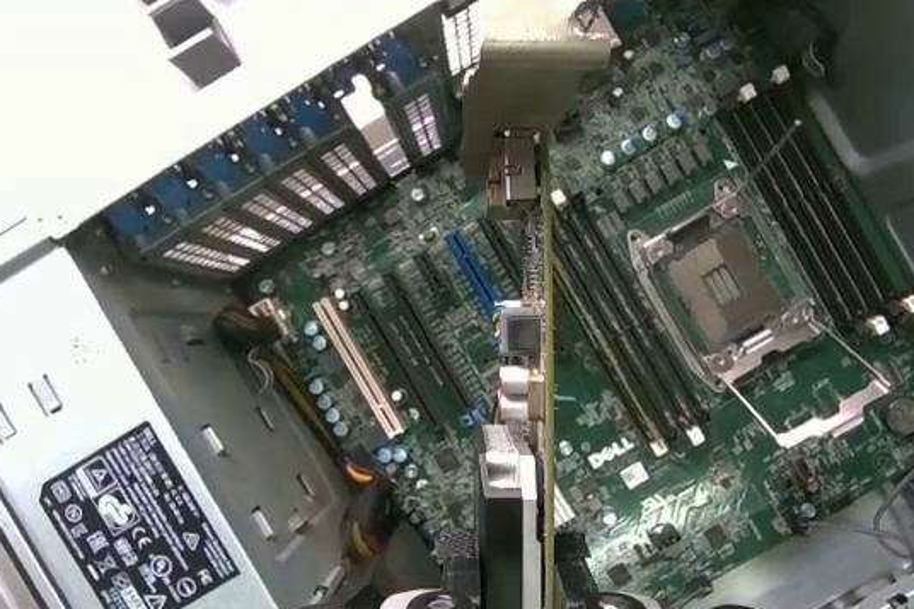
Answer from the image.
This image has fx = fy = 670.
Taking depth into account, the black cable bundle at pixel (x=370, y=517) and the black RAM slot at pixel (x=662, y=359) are eighteen centimetres apart.
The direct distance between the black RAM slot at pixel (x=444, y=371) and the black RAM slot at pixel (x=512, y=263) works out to seven centimetres.
